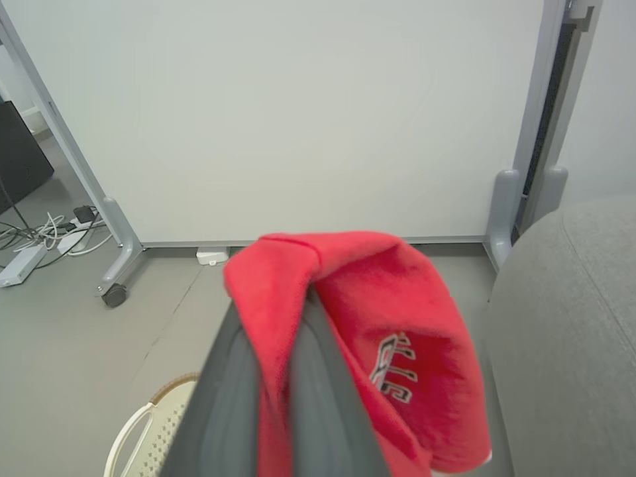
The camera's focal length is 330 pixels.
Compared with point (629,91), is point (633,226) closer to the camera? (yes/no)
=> yes
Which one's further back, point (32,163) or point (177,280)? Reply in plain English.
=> Point (32,163) is the farther one.
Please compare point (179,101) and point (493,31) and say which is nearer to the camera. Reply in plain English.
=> It's point (493,31).
